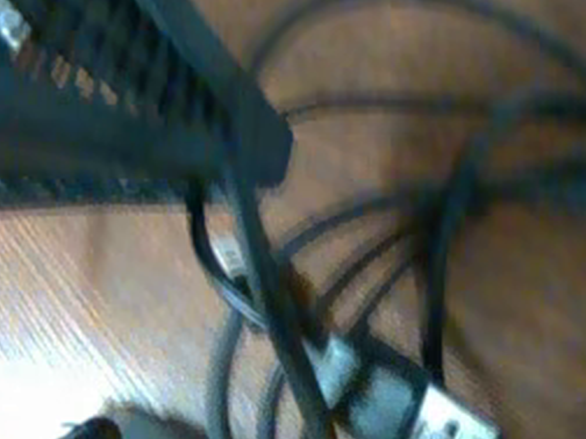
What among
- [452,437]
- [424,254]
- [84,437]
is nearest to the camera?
[84,437]

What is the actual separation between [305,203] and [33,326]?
0.096 metres

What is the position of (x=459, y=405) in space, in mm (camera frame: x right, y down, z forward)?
(35, 39, 158)

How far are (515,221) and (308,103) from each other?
0.250 feet

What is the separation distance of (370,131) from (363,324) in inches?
2.13

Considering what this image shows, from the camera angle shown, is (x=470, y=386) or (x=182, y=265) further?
(x=182, y=265)

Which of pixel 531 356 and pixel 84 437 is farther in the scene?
pixel 531 356

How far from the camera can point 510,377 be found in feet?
0.520

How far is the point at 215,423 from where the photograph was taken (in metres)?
0.193

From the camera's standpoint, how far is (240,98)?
0.514ft

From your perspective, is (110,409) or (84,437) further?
(110,409)

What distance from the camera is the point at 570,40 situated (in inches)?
7.18

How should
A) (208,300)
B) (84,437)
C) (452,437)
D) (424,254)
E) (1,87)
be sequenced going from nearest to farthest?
(84,437) < (1,87) < (452,437) < (424,254) < (208,300)

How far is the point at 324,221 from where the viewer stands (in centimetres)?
20.0

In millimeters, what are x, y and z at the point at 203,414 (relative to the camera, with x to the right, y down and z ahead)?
(-22, 49, 195)

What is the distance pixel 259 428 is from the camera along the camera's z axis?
7.30 inches

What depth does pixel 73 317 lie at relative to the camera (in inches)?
9.23

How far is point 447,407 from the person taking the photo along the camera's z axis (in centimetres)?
15.8

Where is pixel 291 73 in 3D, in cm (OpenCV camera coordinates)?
(0.0, -4.4, 22.9)

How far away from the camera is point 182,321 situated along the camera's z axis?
0.212 metres

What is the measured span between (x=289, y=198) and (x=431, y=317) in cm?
5.6

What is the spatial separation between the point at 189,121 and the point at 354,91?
78 millimetres

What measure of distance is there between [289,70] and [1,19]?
0.120m
